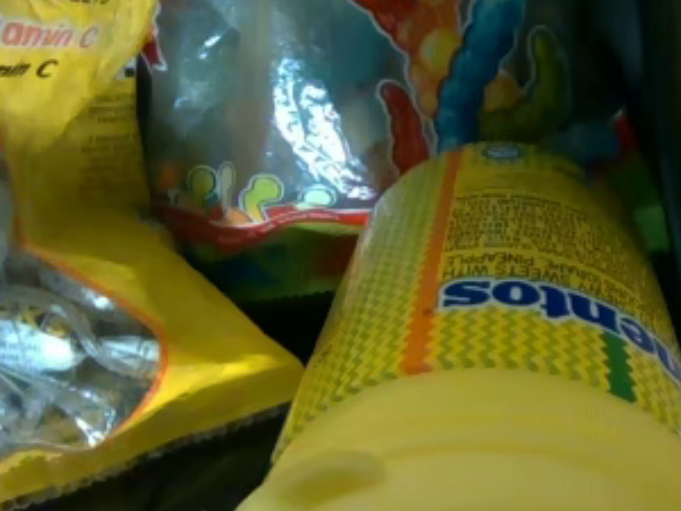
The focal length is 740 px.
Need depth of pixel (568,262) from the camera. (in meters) 0.093 m.
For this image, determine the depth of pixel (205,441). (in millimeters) 175 mm.
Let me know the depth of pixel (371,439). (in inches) 2.9 in.
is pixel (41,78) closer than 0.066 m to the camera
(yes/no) No.
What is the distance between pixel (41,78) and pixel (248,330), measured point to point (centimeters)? 6.3 cm.
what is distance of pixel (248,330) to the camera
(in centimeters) 16.8 cm.
